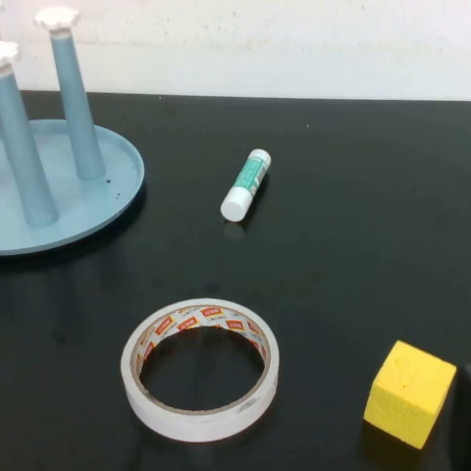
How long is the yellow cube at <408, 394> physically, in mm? 50 mm
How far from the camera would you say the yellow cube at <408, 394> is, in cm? 31.0 cm
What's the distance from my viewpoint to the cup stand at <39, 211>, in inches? 18.3 in
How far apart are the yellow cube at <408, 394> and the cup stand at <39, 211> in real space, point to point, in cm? 30.9 cm
